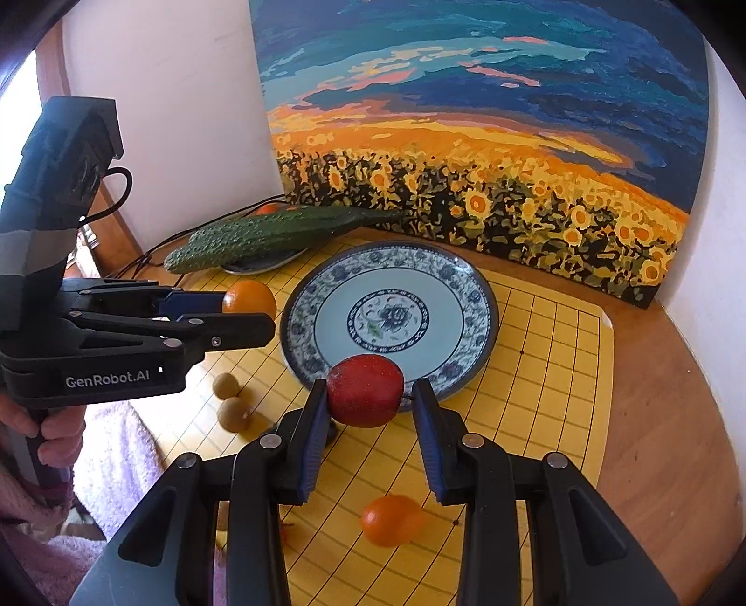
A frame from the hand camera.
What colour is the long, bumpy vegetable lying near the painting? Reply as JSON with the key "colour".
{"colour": "green"}
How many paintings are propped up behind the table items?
There is one painting.
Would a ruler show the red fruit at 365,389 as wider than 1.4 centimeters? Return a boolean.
true
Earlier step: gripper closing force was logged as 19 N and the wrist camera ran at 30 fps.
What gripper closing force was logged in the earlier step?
19 N
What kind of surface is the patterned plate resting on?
It is resting on a yellow board marked with a grid of black lines.
